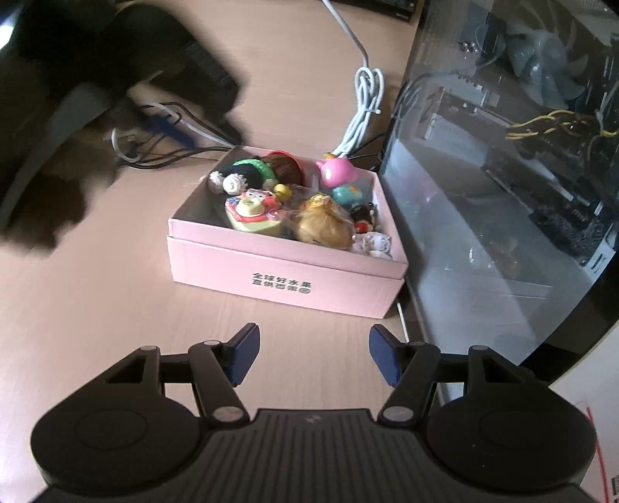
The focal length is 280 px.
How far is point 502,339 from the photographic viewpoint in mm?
129

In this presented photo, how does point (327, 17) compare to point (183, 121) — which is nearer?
point (327, 17)

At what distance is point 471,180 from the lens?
0.608 feet

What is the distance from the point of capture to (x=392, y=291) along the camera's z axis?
0.246 m

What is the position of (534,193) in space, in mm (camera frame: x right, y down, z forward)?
(118, -37, 121)

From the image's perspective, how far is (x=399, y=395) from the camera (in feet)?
0.211

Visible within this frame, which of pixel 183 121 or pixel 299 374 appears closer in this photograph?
pixel 299 374

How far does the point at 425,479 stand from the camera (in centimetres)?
3.7

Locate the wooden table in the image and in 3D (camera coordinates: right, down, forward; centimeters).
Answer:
(96, 309), at (-19.3, 4.2, 20.3)

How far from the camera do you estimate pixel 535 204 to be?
120mm

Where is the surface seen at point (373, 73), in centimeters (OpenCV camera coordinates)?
(8.3, -26.6, 34.6)

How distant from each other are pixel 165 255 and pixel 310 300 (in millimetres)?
157

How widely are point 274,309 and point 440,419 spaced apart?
212 mm

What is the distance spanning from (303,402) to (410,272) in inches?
6.00

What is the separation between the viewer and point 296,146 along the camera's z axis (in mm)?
450

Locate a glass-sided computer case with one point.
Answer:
(503, 193)

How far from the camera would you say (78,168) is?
1.177 feet

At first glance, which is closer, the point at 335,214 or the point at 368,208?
the point at 335,214

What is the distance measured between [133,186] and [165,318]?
0.835ft
